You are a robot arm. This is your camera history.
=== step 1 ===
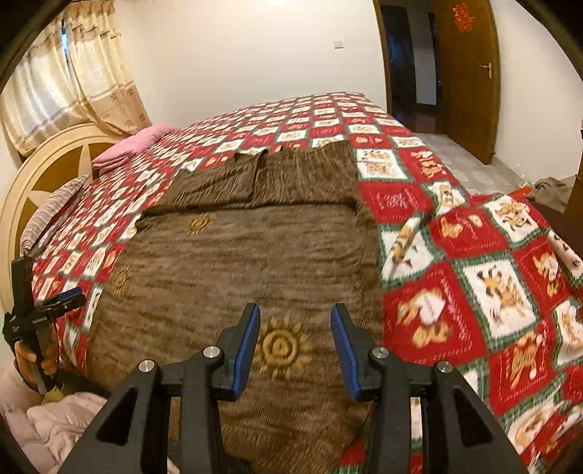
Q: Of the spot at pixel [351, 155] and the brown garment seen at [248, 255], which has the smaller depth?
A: brown garment seen at [248, 255]
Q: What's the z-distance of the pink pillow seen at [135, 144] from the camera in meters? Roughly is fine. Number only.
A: 1.09
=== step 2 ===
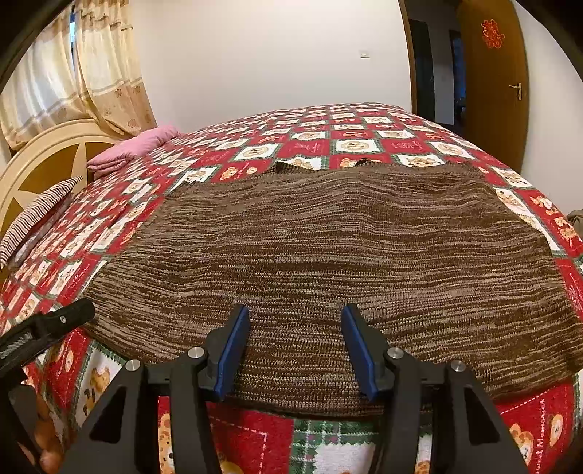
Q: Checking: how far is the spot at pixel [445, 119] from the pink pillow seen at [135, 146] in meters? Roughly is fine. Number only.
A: 4.32
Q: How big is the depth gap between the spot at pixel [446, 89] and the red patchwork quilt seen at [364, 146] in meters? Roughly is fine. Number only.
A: 2.03
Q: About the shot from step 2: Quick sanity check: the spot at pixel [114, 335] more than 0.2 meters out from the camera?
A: Nope.
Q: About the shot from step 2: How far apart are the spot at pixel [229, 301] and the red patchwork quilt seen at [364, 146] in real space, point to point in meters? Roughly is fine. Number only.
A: 0.34
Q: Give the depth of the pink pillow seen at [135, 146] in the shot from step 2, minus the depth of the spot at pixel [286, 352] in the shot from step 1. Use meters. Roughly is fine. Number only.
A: 0.76
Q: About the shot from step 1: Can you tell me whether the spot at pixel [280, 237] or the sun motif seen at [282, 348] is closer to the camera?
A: sun motif seen at [282, 348]
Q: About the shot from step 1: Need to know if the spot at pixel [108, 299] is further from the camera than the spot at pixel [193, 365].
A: Yep.
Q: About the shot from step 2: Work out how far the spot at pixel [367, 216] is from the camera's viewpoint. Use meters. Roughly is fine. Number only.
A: 0.16
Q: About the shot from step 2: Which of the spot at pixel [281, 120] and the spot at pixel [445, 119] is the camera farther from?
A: spot at pixel [445, 119]
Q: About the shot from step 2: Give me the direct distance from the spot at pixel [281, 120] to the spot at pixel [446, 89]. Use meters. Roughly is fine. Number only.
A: 3.90
